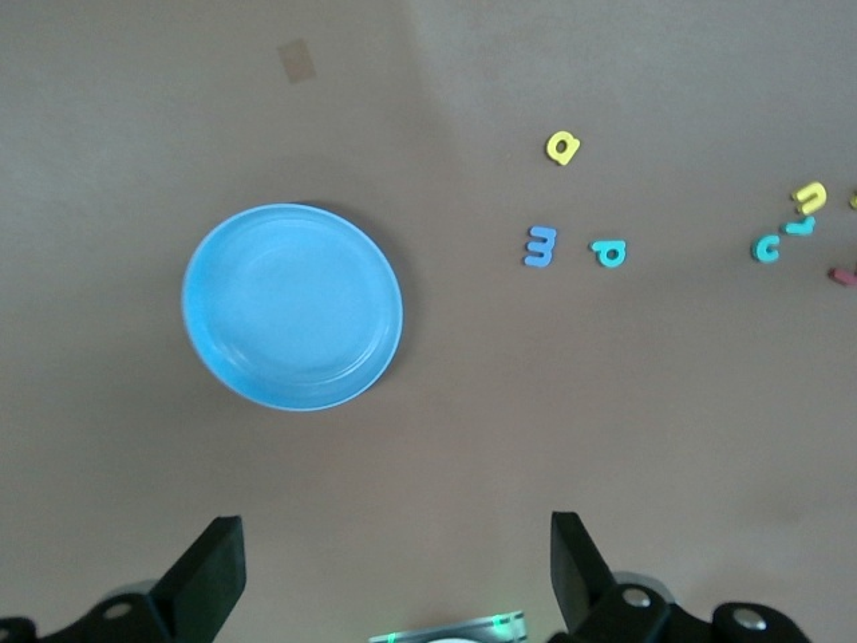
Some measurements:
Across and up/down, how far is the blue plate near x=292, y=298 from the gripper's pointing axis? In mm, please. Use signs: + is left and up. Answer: 122, 61
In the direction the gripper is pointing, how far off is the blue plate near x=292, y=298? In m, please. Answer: 0.329
